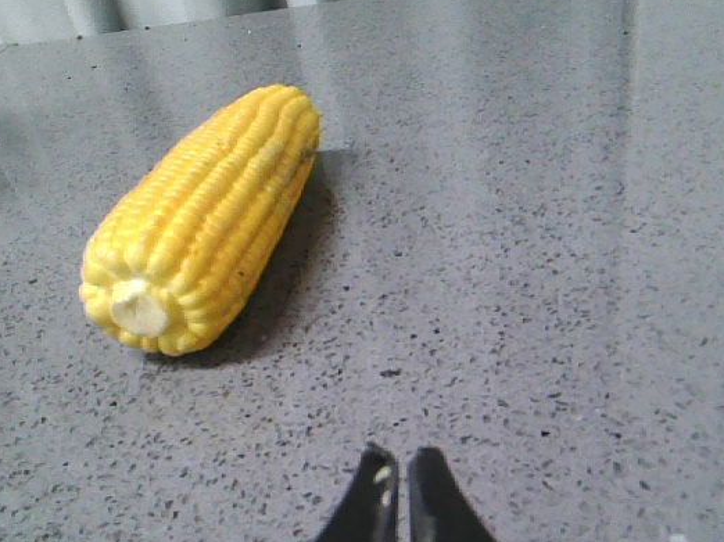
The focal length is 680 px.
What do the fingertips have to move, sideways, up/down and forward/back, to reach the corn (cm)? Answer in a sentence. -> In the tool frame, the corn is offset from the fingertips by 6.4cm left, 1.7cm up and 9.3cm forward.
